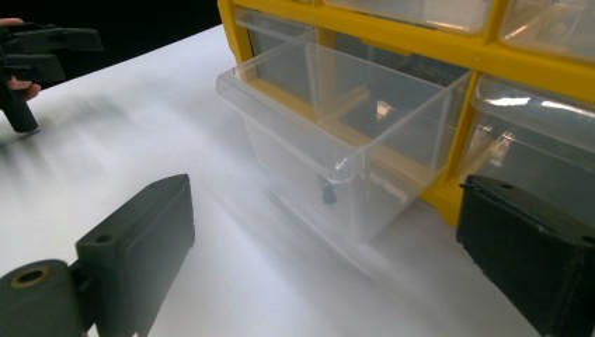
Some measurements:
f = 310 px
Please tell me the depth of the spot at pixel (x=229, y=56) as seen from the camera. Answer in mm. 479 millimetres
The spot at pixel (x=111, y=141) or the spot at pixel (x=532, y=292), farther from camera? The spot at pixel (x=111, y=141)
How far off is the spot at pixel (x=573, y=14) from whoever took this picture (mm)? 118 millimetres
how far the spot at pixel (x=313, y=120) from the spot at pixel (x=111, y=141)
Answer in mm. 240 millimetres
From this vantage point, how far off is the spot at pixel (x=382, y=157) (mm)? 145 millimetres
